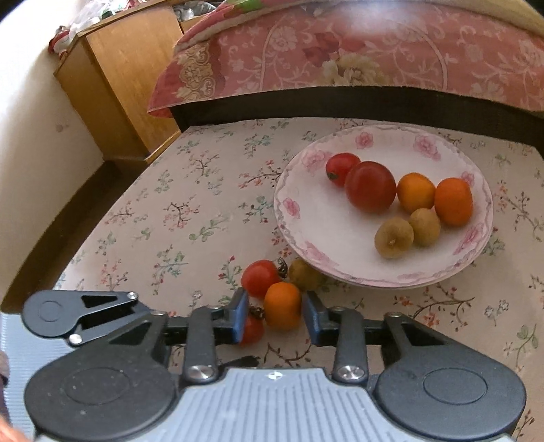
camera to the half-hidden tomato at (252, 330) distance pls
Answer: 0.157 m
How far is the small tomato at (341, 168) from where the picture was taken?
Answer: 0.217 m
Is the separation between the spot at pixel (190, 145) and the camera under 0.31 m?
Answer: nope
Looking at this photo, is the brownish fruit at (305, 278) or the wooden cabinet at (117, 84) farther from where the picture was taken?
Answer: the wooden cabinet
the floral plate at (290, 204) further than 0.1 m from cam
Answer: yep
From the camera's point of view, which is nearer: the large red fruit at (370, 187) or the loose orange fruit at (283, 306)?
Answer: the loose orange fruit
